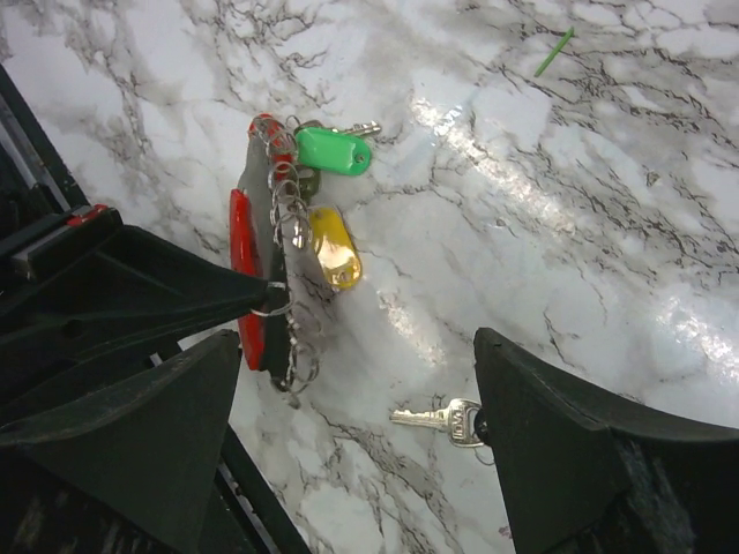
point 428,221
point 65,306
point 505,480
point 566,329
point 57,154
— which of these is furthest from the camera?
point 57,154

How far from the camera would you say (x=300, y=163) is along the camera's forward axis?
0.843 ft

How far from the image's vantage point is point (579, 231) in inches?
8.56

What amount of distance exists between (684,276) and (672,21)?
0.384 ft

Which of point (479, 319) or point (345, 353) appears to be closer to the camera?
point (479, 319)

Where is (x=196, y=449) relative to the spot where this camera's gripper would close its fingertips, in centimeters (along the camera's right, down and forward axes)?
(-3.8, 2.3, -3.6)

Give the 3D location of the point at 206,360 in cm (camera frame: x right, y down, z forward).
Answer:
(-4.4, 2.1, 11.9)

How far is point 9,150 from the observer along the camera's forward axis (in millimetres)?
433

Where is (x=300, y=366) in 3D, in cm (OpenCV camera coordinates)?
(-4.4, 5.4, 28.0)

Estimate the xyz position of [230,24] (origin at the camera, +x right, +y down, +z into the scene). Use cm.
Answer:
(-10.1, -18.1, 31.9)

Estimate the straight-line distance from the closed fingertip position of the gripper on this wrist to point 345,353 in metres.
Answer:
0.121

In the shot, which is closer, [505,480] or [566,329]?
[505,480]

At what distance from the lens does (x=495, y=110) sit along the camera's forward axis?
0.237 metres

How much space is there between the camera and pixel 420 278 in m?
0.250

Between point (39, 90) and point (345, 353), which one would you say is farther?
point (39, 90)

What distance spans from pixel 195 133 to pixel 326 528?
280 millimetres

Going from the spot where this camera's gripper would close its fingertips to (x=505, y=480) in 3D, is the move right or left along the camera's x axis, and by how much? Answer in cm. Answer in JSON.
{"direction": "right", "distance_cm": 4.0}

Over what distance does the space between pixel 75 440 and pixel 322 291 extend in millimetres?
209

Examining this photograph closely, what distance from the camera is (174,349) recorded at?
32.3 cm

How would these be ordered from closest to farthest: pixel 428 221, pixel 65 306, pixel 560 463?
1. pixel 560 463
2. pixel 65 306
3. pixel 428 221

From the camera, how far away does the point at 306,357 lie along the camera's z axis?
10.96 inches

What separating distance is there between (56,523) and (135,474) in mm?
20

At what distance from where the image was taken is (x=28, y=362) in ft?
0.564

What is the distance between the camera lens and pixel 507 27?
9.31 inches

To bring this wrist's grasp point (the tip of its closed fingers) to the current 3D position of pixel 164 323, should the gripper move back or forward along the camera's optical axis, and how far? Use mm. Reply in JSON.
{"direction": "forward", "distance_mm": 52}

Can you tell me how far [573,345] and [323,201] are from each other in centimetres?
16.2

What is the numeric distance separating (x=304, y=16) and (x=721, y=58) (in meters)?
0.231
